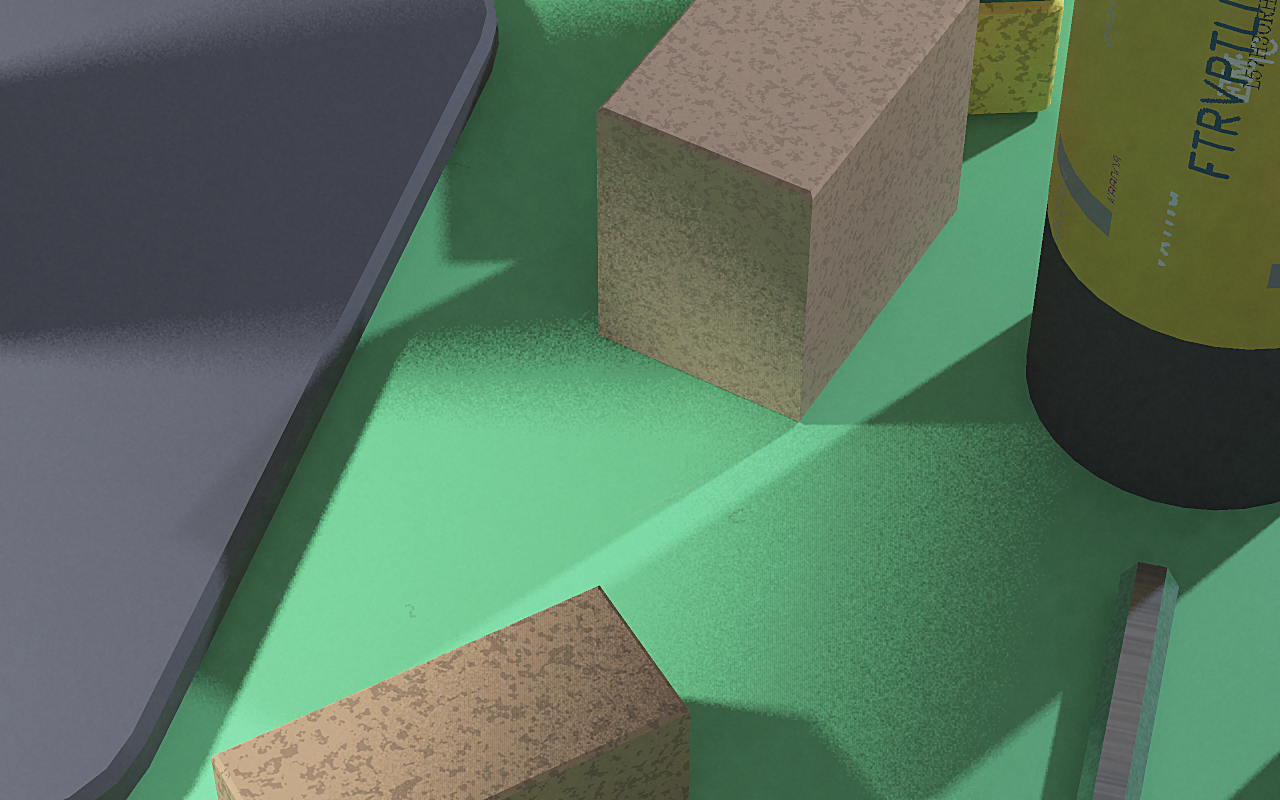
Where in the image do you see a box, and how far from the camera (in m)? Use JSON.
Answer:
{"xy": [778, 183], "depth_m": 0.510}

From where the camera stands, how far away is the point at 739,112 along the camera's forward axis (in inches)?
20.49

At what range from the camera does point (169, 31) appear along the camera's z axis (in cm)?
60.1

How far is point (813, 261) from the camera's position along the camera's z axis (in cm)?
52.1

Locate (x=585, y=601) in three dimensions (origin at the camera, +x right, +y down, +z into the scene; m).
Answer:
(-0.008, 0.031, 0.488)

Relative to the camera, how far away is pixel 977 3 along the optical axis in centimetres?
54.5

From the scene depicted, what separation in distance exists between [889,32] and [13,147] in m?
0.164

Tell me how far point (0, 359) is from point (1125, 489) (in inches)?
7.62

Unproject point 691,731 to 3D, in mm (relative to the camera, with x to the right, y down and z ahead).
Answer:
(8, 53, 505)

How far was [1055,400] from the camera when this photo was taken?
54.0 cm

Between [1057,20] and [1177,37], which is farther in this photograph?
[1057,20]

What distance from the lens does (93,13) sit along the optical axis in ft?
1.984

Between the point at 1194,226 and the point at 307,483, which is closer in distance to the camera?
the point at 1194,226

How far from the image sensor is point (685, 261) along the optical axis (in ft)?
1.756

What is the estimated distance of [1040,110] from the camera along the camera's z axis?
599 millimetres

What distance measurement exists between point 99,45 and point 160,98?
0.020 metres

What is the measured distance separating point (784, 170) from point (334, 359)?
0.089m

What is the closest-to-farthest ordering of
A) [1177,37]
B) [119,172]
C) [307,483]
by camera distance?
[1177,37] < [307,483] < [119,172]
